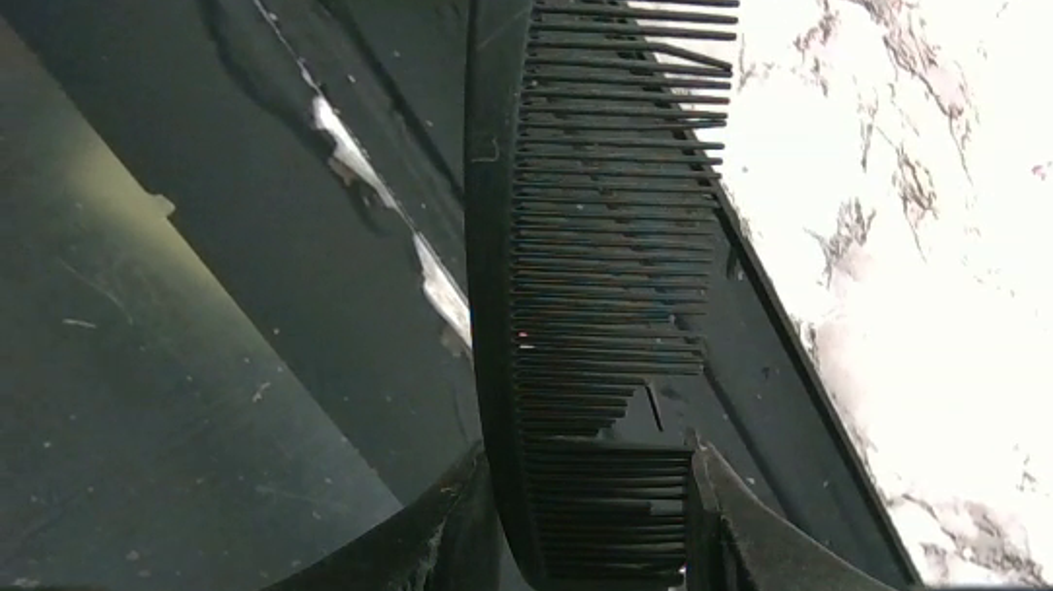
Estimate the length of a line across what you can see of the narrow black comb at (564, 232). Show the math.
Real size ≈ 3.7 cm
Edges: (468, 225), (712, 245)
Size in the image = √((712 - 468)² + (245 - 225)²) = 245 px
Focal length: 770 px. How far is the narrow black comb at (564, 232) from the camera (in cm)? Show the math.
Depth = focal length × real size / size in the image = 770 × 3.7 / 245 = 11.6 cm
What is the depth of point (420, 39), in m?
0.236
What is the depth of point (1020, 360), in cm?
30.5
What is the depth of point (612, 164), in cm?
11.1
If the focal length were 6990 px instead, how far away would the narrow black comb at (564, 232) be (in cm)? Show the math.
Depth = focal length × real size / size in the image = 6990 × 3.7 / 245 = 105.6 cm
